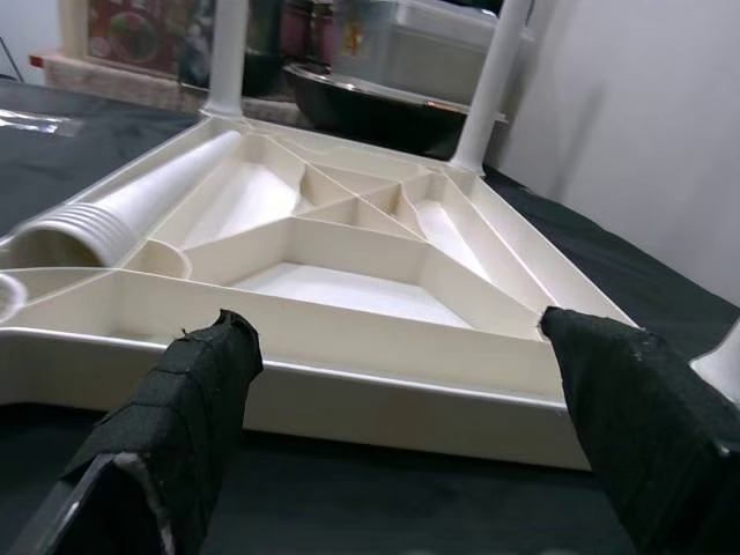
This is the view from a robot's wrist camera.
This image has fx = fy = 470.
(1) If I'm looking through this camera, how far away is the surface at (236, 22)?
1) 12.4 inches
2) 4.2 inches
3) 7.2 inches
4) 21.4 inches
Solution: 4
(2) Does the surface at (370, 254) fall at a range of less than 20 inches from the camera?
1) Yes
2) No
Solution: 1
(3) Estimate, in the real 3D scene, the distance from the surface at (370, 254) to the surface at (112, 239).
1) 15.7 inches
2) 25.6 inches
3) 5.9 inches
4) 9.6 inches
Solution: 3
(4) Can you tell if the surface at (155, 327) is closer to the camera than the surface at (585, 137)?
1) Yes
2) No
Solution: 1
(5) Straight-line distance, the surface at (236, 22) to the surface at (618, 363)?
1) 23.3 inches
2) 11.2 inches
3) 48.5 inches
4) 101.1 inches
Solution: 1
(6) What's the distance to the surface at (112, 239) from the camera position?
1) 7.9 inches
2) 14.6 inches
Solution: 1
